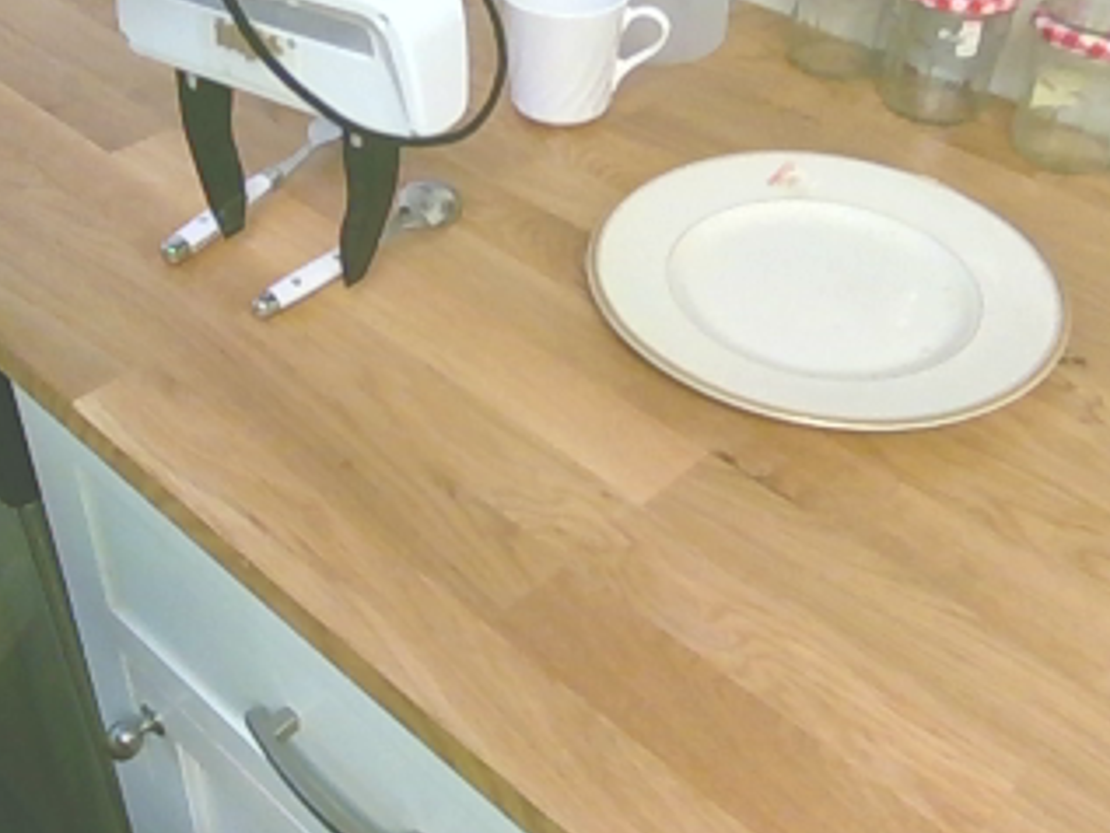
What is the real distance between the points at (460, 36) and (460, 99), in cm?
2.9
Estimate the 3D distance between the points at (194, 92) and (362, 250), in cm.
12.1
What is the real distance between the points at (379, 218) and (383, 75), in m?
0.10
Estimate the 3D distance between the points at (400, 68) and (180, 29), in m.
0.14
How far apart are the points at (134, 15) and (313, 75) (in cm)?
11.8
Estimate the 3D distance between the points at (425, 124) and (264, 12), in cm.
10.0
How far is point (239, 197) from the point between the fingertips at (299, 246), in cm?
4.4
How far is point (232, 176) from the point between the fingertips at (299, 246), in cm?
5.1
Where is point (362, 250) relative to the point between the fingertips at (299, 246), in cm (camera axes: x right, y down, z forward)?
3.8, 0.5, -3.9
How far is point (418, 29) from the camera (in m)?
0.60
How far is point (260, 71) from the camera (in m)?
0.67
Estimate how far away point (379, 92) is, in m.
0.63
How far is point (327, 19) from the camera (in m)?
0.63
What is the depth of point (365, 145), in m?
0.66
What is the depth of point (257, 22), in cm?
65.5
